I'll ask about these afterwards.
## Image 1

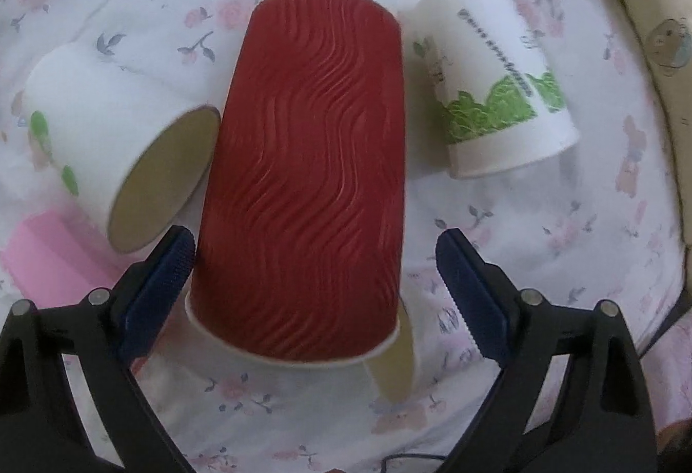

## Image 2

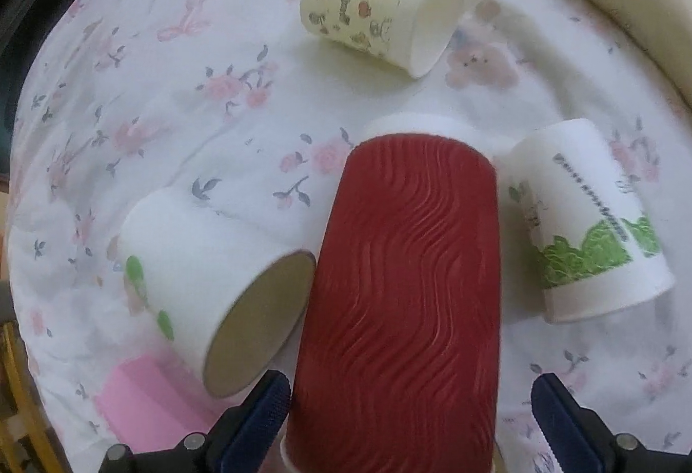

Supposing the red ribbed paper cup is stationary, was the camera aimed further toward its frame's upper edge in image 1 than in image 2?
no

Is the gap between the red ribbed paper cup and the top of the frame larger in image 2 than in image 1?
yes

